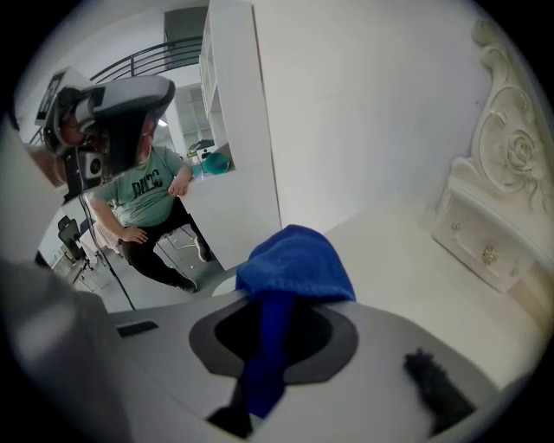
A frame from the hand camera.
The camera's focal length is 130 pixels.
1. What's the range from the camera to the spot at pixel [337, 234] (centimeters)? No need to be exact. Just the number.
18
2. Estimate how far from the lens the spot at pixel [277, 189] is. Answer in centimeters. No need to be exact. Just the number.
91
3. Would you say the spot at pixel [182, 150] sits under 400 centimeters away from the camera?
Yes
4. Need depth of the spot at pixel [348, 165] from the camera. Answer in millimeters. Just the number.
374
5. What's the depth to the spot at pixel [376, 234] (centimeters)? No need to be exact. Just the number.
17
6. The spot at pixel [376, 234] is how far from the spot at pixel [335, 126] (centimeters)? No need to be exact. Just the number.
38
